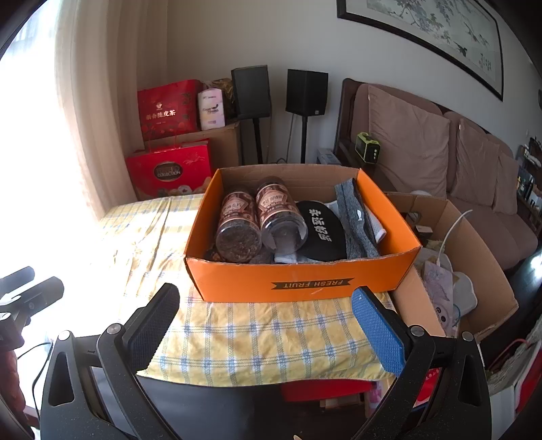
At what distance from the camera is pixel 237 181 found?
0.416 meters

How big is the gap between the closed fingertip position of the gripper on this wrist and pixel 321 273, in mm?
110

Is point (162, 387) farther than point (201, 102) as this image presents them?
No

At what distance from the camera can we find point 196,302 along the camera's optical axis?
267 mm

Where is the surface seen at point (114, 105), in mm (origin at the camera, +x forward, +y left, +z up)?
(430, 462, 365)

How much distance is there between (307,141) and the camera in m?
1.090

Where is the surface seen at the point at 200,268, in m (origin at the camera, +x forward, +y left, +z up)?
(0.218, 0.072, -0.048)

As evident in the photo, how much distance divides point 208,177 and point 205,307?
54.2 cm

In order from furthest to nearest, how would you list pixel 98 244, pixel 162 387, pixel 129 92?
pixel 129 92 → pixel 98 244 → pixel 162 387

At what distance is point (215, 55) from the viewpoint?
2.473ft

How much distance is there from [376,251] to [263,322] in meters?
0.172

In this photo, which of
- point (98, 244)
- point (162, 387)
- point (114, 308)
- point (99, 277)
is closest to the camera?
point (162, 387)

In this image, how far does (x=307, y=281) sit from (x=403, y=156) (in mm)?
852

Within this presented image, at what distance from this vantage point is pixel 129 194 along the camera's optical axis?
580 millimetres

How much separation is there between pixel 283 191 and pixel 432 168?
91.8 centimetres

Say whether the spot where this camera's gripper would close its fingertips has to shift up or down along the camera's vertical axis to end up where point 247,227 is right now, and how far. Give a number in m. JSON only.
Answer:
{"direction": "up", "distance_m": 0.033}

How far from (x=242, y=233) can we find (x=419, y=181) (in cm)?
92.0

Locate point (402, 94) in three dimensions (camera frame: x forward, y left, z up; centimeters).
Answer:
(74.0, -70.5, 66.7)

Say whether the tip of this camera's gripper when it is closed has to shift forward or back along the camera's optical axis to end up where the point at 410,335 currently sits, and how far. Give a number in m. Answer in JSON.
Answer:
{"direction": "back", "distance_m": 0.072}

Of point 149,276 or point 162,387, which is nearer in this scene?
point 162,387

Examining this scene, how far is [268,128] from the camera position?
3.311ft

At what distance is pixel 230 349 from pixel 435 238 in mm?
546

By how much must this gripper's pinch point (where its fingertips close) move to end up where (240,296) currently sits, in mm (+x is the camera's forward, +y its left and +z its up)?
(126, 34, -56)

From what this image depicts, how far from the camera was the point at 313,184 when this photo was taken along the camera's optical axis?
42.7 cm

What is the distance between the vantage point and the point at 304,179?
0.422m

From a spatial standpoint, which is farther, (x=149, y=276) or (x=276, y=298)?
(x=149, y=276)

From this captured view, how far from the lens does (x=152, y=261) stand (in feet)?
1.069
